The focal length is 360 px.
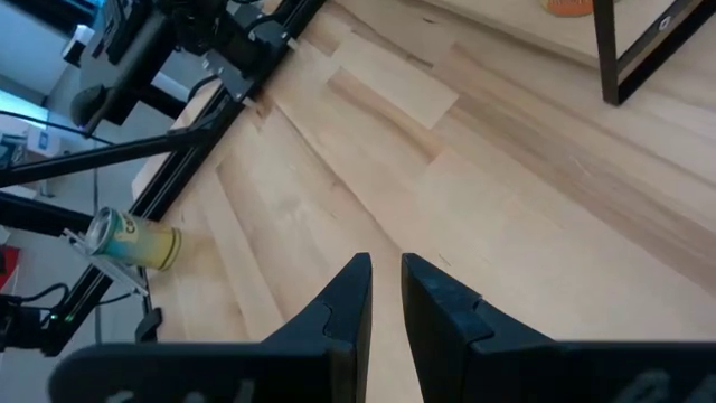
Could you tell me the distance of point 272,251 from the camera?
0.406 m

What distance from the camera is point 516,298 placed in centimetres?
24.6

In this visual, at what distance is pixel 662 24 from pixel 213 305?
475 mm

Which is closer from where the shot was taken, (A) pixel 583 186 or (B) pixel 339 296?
(B) pixel 339 296

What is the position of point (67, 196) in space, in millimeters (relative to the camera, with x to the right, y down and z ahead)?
(-2618, -74, 3304)

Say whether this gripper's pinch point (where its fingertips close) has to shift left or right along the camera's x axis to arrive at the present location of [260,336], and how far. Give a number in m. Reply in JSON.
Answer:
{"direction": "left", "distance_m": 0.107}

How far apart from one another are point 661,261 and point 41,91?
6.635 metres

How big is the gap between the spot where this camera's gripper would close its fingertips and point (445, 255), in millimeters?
189

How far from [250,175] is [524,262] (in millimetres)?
356

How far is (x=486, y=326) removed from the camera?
63mm

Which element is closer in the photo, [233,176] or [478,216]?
[478,216]

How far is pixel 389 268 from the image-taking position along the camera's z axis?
312 mm

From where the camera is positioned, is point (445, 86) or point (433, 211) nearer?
point (433, 211)

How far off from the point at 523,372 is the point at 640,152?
255 mm

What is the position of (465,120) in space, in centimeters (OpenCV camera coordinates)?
(9.7, -7.3, 31.7)

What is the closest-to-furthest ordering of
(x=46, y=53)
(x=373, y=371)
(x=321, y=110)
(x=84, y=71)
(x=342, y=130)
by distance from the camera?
1. (x=373, y=371)
2. (x=342, y=130)
3. (x=321, y=110)
4. (x=84, y=71)
5. (x=46, y=53)

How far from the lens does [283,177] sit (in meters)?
0.440

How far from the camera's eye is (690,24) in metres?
0.238

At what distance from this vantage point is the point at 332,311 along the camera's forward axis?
0.226ft

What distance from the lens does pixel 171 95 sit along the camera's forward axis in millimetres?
1610

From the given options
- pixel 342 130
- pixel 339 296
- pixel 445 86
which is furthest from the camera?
pixel 342 130

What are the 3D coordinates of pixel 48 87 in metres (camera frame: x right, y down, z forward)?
(-4.167, -1.591, 4.935)

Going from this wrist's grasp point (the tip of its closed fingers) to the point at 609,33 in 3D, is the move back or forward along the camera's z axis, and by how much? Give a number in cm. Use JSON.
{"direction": "forward", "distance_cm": 8.4}

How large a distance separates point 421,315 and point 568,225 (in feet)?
0.666

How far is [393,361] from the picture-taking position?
0.922 ft

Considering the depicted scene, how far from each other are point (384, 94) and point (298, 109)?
0.442ft

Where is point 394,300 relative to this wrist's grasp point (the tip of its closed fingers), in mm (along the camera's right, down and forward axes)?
(22, 60, 189)
